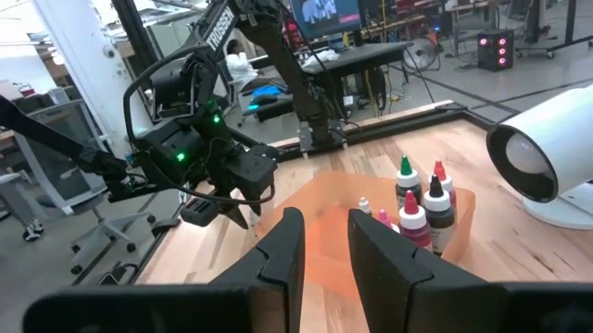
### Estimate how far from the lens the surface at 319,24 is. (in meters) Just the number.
1.27

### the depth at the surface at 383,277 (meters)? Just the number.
0.07

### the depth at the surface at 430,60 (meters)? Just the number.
4.61

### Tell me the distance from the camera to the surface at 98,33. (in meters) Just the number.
3.47

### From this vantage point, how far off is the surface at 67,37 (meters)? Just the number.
3.25

